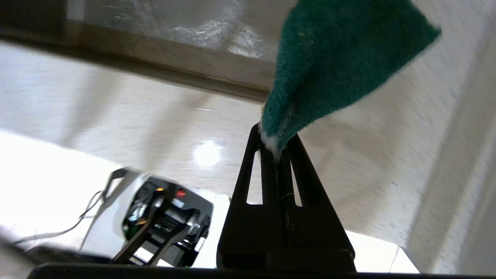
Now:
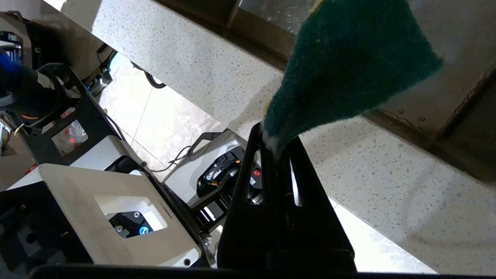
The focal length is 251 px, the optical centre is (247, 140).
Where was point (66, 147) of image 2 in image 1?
out of view
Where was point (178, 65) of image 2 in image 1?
out of view
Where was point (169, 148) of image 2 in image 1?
[83, 203]
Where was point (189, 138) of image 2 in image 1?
[102, 183]
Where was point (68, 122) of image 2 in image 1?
out of view
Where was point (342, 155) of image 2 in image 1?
[185, 135]
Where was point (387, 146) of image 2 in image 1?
[222, 109]
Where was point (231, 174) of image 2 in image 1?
[157, 205]
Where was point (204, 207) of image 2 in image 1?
[136, 250]
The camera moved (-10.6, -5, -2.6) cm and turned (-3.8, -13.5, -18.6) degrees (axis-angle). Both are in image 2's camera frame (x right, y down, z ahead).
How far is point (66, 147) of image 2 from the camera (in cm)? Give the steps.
In image 1: out of view, so can't triangulate
Depth ≈ 48.1 cm
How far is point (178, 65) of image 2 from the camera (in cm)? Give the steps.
In image 1: out of view, so can't triangulate
Depth ≈ 37.1 cm
